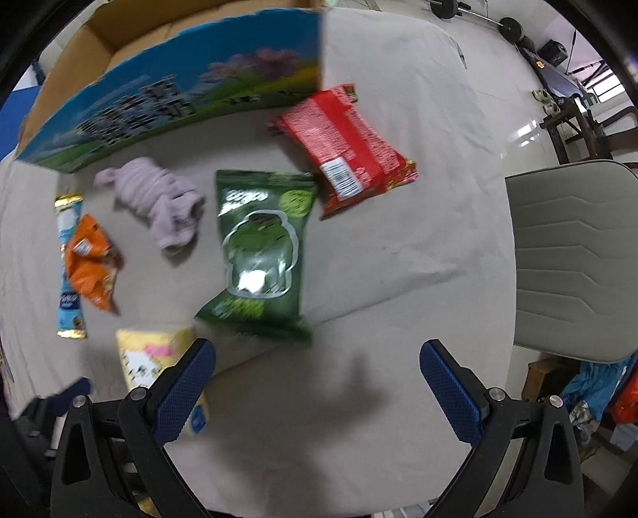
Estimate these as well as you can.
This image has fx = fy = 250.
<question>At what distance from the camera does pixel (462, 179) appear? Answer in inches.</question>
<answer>It's 7.9 in away.</answer>
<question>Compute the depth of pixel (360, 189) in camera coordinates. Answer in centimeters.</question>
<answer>Close to 17.7 cm.</answer>
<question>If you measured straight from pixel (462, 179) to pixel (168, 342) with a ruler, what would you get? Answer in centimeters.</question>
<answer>Best guess: 29.4 cm.</answer>
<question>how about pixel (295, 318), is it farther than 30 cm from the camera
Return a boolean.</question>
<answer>false</answer>
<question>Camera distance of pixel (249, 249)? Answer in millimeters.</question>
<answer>About 165 mm from the camera.</answer>
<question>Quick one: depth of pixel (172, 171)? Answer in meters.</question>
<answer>Roughly 0.192 m from the viewpoint.</answer>
